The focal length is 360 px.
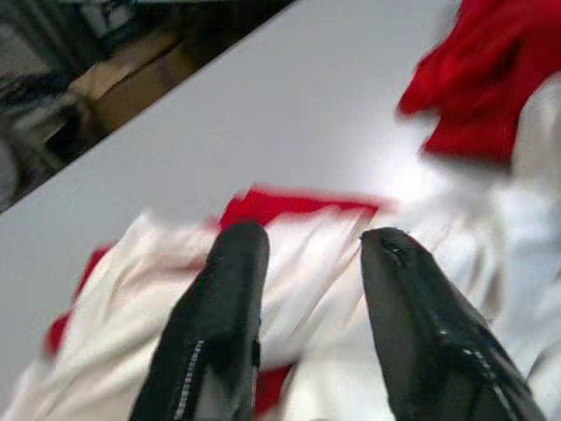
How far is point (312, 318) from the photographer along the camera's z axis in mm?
208

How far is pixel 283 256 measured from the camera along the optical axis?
23.4cm

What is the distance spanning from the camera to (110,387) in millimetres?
201

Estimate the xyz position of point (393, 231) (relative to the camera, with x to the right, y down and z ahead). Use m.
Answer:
(0.028, 0.006, 0.089)

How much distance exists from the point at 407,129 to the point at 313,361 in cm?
28.7

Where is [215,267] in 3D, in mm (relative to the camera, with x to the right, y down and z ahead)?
(-14, 12, 74)

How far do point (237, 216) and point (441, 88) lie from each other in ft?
0.828

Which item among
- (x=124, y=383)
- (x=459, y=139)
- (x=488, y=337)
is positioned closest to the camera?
(x=488, y=337)

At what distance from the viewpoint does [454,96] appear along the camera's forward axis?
36.1 centimetres

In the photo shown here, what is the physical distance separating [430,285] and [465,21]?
502 mm

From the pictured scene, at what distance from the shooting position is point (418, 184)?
340 mm

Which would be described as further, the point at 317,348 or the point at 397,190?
the point at 397,190

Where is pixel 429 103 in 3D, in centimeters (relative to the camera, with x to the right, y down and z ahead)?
(16.3, -11.7, 39.3)

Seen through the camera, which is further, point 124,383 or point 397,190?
point 397,190

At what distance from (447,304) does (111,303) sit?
0.273m

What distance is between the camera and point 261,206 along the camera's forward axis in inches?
14.55

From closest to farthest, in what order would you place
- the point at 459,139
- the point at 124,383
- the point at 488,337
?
the point at 488,337 → the point at 124,383 → the point at 459,139

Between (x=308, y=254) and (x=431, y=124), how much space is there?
249 mm

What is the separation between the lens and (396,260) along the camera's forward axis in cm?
7.6

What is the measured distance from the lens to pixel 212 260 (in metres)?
0.079

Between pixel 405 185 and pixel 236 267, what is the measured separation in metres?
0.301

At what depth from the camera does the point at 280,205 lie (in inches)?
14.27
